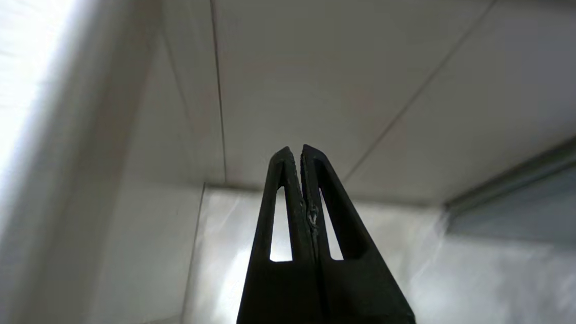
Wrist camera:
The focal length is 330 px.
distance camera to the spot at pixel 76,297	27.3 cm.
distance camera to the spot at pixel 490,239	108.8 cm.
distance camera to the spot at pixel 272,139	71.6 cm.
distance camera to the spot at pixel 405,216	108.5 cm.
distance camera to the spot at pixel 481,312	100.5 cm.
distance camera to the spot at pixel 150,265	49.2 cm.
